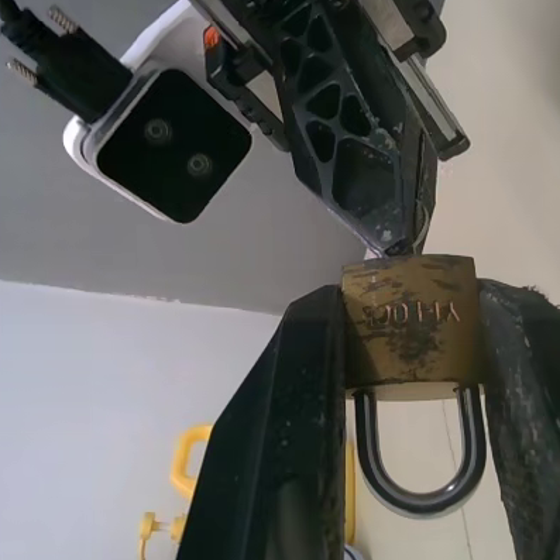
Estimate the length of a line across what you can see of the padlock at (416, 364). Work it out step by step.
Real size ≈ 4.2 cm
Endpoints: (411, 256), (423, 516)
Apparent size = sqrt((423 - 411)^2 + (516 - 256)^2) = 260 px
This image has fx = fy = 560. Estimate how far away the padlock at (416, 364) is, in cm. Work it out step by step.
Distance = focal length * real size / apparent size = 560 * 4.2 / 260 = 9.0 cm
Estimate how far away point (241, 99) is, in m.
0.15
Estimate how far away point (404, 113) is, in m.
0.11
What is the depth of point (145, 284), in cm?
84.5
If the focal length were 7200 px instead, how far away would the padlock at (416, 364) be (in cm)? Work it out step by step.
Distance = focal length * real size / apparent size = 7200 * 4.2 / 260 = 116.3 cm
